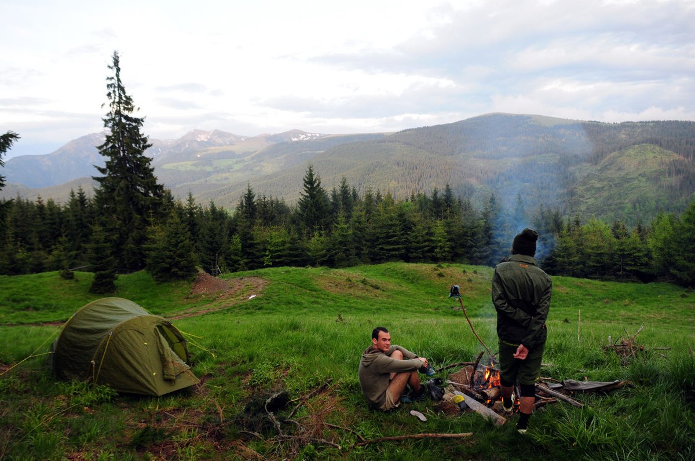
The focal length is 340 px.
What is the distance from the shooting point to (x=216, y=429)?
5703 millimetres

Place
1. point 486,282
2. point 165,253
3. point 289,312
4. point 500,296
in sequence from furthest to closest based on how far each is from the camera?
point 486,282 → point 165,253 → point 289,312 → point 500,296

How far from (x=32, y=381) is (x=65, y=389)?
1156 mm

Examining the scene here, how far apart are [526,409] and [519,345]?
863 mm

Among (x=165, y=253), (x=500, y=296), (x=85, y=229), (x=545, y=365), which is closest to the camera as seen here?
(x=500, y=296)

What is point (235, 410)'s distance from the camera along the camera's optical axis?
20.6 ft

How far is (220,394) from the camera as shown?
696cm

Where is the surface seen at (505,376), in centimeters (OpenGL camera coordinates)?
(237, -219, -512)

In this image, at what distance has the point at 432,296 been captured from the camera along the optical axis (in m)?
29.6

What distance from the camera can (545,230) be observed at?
48.7 metres

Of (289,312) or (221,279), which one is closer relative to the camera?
(289,312)

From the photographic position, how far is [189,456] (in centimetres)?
502

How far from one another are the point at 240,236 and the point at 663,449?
152 ft

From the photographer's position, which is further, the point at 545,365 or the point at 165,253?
the point at 165,253

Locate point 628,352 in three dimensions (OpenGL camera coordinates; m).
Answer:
(5.79, -2.53, -7.08)

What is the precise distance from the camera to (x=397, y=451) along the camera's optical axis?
4758 mm

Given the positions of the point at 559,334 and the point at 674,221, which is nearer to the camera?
the point at 559,334

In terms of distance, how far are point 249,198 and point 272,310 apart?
4295 cm

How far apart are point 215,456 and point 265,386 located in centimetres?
206

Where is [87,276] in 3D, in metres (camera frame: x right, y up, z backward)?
(-19.87, -3.52, -26.22)

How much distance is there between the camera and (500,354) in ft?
16.6

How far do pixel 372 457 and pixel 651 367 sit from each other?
15.6 feet

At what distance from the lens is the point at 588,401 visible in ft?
17.4
